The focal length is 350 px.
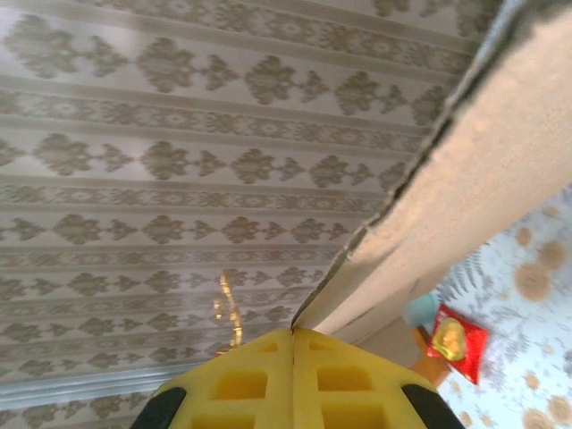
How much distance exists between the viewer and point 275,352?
0.078m

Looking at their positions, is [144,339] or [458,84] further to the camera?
[144,339]

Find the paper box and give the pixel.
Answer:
[500,161]

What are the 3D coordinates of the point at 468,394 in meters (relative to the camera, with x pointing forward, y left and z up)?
(0.509, -0.266, -0.266)

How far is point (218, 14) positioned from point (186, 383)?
445 millimetres

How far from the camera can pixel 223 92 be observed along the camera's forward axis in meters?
0.477

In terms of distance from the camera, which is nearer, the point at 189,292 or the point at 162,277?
the point at 162,277

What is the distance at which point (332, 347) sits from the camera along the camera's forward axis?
0.080 metres

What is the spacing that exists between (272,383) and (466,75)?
23.98 inches

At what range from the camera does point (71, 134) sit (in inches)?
18.37

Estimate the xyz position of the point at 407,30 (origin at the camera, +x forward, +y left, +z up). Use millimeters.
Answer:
(478, -164, 253)

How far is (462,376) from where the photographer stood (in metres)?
0.520

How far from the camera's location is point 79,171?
1.655ft

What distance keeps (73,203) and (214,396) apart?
57.2 cm

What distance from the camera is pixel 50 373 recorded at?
811 millimetres

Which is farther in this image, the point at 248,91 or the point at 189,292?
the point at 189,292

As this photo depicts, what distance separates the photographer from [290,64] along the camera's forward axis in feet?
1.553

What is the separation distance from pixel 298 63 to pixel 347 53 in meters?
0.069
